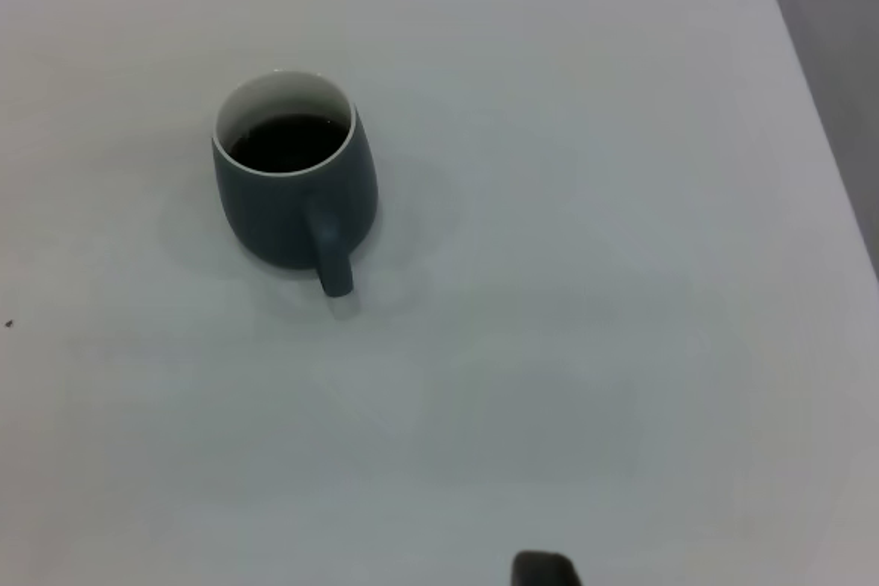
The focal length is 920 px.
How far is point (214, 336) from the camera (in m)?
0.55
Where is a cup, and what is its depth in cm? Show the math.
Pixel: (289, 183)
Endpoints: (275, 72), (315, 271)
Span in pixels = sqrt((315 - 275)**2 + (271 - 72)**2) = 203 px
Actual span ~ 12.2 cm
Distance = focal length * actual span / span in pixels = 920 * 12.2 / 203 = 55.3 cm
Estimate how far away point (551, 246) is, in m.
0.59
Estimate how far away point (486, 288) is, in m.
0.57
